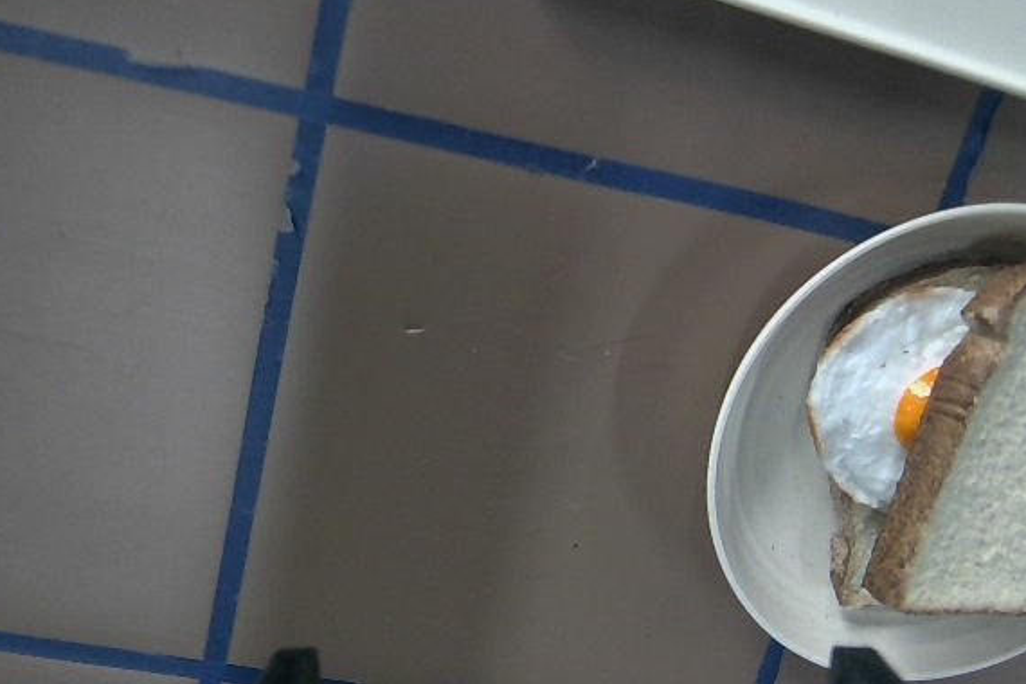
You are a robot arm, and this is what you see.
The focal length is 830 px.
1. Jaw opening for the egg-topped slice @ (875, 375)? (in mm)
The egg-topped slice @ (875, 375): about 42 mm.
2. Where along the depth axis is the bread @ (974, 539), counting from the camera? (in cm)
About 31.1 cm.
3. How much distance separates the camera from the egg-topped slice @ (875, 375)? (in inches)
Looks like 12.2 in.
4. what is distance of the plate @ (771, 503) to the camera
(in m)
About 0.344 m.
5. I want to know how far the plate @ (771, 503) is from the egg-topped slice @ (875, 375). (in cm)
It's about 6.9 cm.
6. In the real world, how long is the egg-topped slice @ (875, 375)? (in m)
I make the egg-topped slice @ (875, 375) about 0.079 m.
